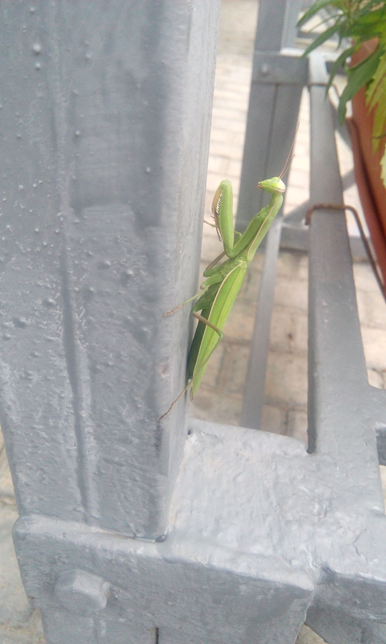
Based on this photo, what's the distance between the spot at (79, 421) and the screw on metal bracket located at (82, 592)?
Answer:
53 mm
How far apart, point to point, are the green praying mantis located at (224, 275) and the spot at (110, 85)?
Answer:
89 mm
Who is nearer to the camera, the green praying mantis located at (224, 275) or the screw on metal bracket?
Answer:
the screw on metal bracket
Tell me the distance from the viewpoint to the spot at (73, 244).
Answer:
110 mm
Which of these two is further from the camera: the spot at (110, 85), the spot at (79, 421)?
Answer:
the spot at (79, 421)
If you stretched a string from the spot at (139, 531) straight to the spot at (73, 244), how long would it be?
Answer:
80 mm
Tell me the distance from the camera to the spot at (139, 531).
Answer:
148 mm
